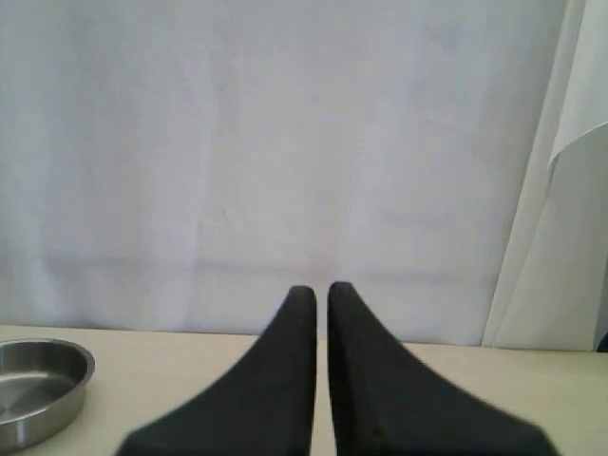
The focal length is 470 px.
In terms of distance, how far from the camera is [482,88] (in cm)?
67.6

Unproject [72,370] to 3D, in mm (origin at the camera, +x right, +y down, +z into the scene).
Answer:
(-282, 198, 579)

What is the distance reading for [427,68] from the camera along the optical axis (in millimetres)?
667

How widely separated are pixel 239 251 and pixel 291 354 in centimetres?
64.1

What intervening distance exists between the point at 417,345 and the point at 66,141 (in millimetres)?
612

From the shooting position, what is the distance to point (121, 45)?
64.4 centimetres

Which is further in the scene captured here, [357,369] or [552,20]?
[552,20]

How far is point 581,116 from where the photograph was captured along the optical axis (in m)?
0.63

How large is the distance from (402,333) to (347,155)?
0.31m

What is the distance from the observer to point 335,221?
70.8 centimetres

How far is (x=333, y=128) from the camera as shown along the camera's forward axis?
2.224 ft

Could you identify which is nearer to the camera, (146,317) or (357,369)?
(357,369)

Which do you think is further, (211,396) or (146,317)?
(146,317)

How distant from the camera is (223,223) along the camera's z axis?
0.70 m

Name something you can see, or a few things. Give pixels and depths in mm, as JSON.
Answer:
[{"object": "bowl", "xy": [39, 390], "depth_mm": 564}]

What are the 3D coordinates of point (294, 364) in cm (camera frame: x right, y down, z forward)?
(-0.1, 2.6, 7.8)

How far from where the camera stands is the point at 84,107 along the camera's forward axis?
660mm

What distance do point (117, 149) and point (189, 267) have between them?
20.2 centimetres
